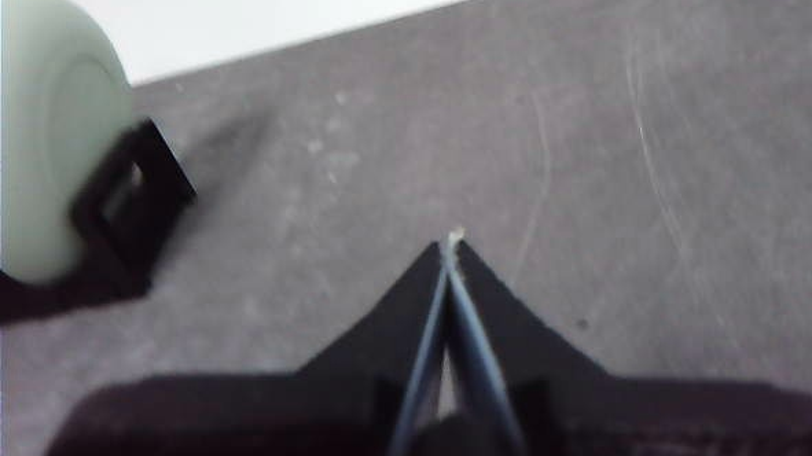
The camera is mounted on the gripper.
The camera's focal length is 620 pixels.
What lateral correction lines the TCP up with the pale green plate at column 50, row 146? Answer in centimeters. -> 24.6 centimeters to the left.
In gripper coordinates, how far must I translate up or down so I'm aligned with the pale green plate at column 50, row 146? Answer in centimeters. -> 7.2 centimeters down.
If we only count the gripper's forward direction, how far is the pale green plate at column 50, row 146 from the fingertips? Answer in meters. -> 0.241 meters.
